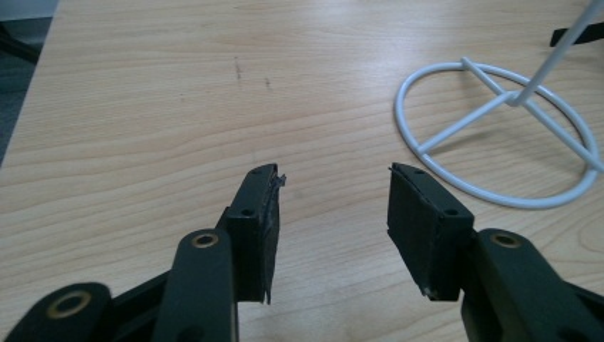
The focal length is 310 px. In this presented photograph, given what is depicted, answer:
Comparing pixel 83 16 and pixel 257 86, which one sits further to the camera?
pixel 83 16

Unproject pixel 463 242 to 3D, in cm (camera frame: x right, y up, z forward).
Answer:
(3.8, -1.7, 7.3)

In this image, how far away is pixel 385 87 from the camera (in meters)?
0.239

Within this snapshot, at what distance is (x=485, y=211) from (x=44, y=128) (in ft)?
0.923

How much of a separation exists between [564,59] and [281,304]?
0.321 meters

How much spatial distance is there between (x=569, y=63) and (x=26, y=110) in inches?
16.99

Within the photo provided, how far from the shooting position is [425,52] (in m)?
0.270

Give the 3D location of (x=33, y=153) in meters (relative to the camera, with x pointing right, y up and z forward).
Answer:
(-0.167, 0.011, 0.190)

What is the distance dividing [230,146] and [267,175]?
0.111 m

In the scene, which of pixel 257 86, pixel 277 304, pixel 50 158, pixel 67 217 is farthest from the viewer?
pixel 257 86

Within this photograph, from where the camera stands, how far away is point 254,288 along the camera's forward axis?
78 mm

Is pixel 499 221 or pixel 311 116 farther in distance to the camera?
pixel 311 116

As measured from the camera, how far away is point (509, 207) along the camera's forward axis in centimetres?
18.1

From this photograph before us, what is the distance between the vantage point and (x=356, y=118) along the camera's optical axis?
21.8 centimetres

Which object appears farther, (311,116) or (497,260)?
(311,116)

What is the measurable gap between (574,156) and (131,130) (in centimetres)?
29.7

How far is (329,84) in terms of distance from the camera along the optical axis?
0.782 ft

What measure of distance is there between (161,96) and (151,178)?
0.073 meters

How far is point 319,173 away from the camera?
19.0cm

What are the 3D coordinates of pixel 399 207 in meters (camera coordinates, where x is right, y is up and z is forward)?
(0.030, -0.011, 0.096)

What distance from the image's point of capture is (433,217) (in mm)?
74

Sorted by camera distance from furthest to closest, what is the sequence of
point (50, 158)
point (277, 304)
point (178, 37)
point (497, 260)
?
point (178, 37), point (50, 158), point (277, 304), point (497, 260)

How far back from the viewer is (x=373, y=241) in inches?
6.52
